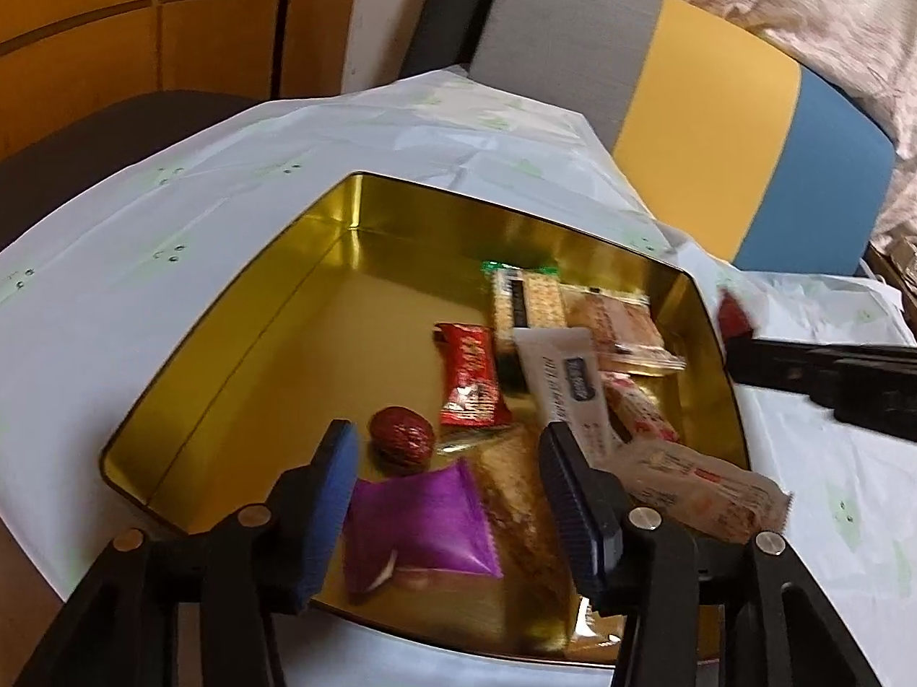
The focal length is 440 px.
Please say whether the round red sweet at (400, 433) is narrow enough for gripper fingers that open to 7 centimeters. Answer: yep
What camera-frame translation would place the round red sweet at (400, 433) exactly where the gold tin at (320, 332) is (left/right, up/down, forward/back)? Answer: 5.5 centimeters to the left, 4.4 centimeters up, 6.0 centimeters forward
